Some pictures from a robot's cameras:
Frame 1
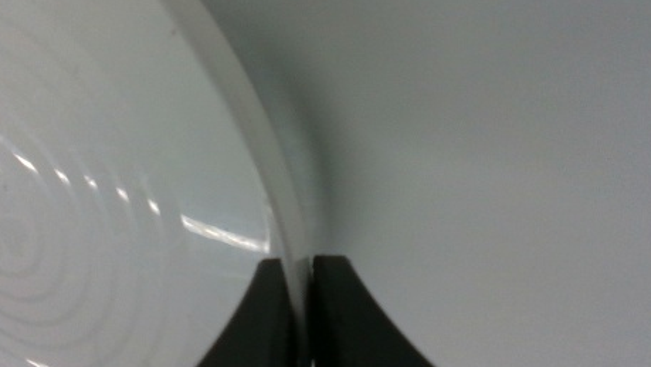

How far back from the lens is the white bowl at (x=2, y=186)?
approximately 134 mm
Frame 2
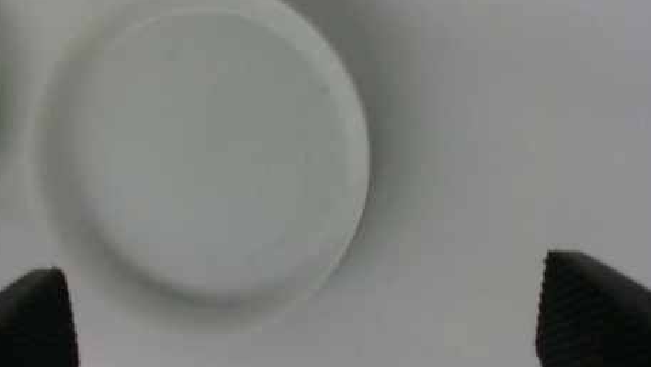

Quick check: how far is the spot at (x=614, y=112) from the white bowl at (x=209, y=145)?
approximately 193 mm
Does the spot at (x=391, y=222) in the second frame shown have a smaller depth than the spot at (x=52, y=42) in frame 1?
no
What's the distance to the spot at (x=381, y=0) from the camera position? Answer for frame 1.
approximately 218 mm
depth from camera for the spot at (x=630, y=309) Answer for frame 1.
approximately 209 mm
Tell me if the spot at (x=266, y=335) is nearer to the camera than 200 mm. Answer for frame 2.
no
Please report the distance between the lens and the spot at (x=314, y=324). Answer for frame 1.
approximately 109 mm
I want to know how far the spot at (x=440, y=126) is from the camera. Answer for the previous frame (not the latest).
approximately 218 mm
